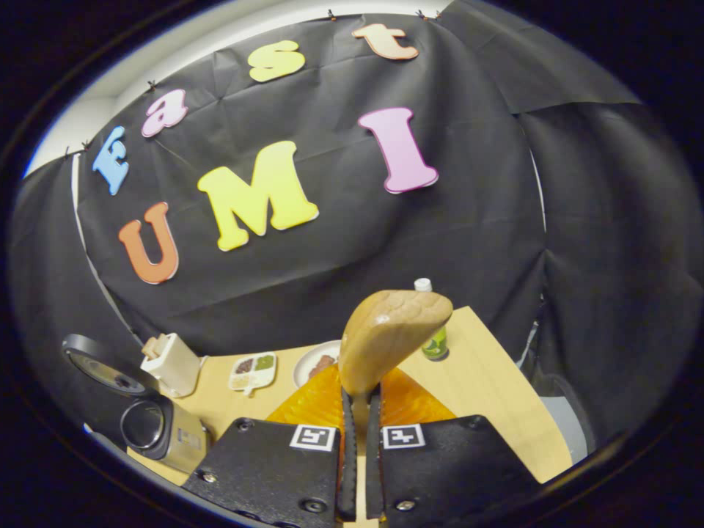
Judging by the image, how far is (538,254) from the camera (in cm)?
67.3

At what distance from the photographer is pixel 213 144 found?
0.60m

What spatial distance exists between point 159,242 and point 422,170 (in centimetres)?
93.5

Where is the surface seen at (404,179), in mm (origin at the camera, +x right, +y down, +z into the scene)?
(157, -291, 660)

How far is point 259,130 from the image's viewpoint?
0.61m

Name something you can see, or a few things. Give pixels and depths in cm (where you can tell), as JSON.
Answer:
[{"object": "cooker", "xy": [160, 432]}, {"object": "bowl", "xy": [393, 330], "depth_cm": 7.8}, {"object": "white chopstick holder", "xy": [171, 363], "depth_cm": 49.2}]

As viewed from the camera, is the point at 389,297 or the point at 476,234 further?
the point at 476,234

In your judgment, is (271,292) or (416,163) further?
(271,292)

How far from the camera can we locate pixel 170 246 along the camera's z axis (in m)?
0.65

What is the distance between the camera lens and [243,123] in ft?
1.95

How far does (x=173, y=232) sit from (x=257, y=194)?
34.6cm

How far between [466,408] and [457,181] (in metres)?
0.69

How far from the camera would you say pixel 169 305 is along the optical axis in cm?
68.7

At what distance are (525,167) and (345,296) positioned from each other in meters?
0.82

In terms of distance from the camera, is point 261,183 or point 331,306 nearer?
point 261,183

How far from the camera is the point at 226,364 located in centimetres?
64.3

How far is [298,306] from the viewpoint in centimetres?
76.8

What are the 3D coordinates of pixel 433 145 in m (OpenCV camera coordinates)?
(0.254, -0.424, 0.623)
